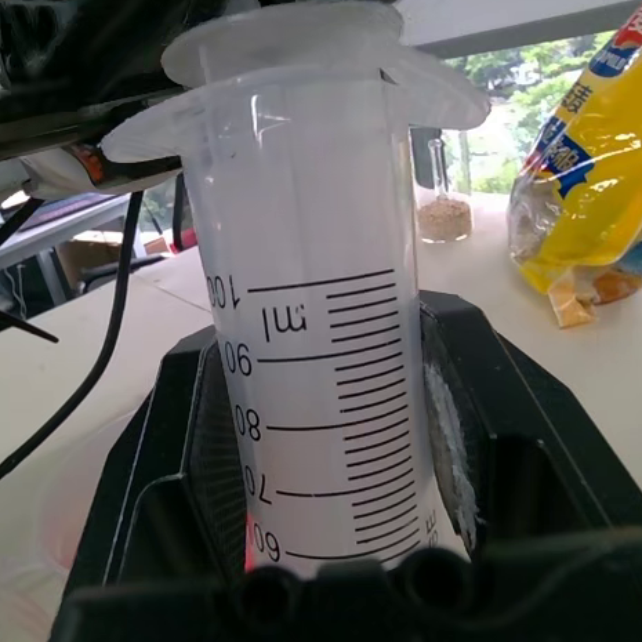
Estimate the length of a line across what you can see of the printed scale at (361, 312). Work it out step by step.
True size ≈ 8.4 cm
Opposite edges: (256, 12), (438, 530)
Apparent size = √((438 - 256)² + (530 - 12)²) = 549 px
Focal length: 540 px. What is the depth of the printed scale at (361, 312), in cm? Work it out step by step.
Depth = focal length × true size / apparent size = 540 × 8.4 / 549 = 8.3 cm
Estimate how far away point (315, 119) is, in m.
0.072
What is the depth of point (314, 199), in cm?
7.4
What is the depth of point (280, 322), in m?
0.076
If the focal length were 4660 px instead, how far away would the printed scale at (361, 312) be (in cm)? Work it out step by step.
Depth = focal length × true size / apparent size = 4660 × 8.4 / 549 = 71.3 cm
